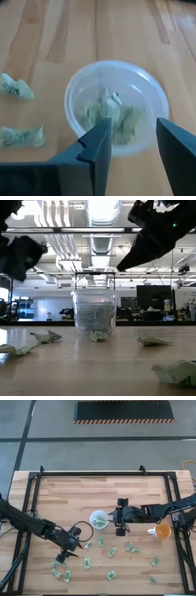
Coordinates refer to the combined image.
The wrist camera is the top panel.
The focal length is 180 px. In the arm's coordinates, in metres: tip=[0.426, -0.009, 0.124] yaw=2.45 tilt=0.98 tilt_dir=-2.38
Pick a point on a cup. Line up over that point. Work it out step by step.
Cup: pixel (116, 105)
Going straight down, the gripper lands at: (123, 153)
Error right in the picture: about -0.001 m
Error up in the picture: about 0.072 m
Picture right, in the arm's axes = (cos(yaw), sin(yaw)) = (cos(2.45), sin(2.45)) = (-0.770, 0.638)
Picture up, in the arm's axes = (-sin(yaw), cos(yaw)) = (-0.638, -0.770)
Move = error right * picture right + error up * picture up = -0.001 * (-0.770, 0.638) + 0.072 * (-0.638, -0.770) = (-0.045, -0.056) m
Target = tip + move = (0.426, -0.009) + (-0.045, -0.056) = (0.381, -0.065) m
Length of the move = sqrt((-0.045)^2 + (-0.056)^2) = 0.072 m
Lined up to begin with (within 0.02 m)? 0.072 >= 0.02, so no
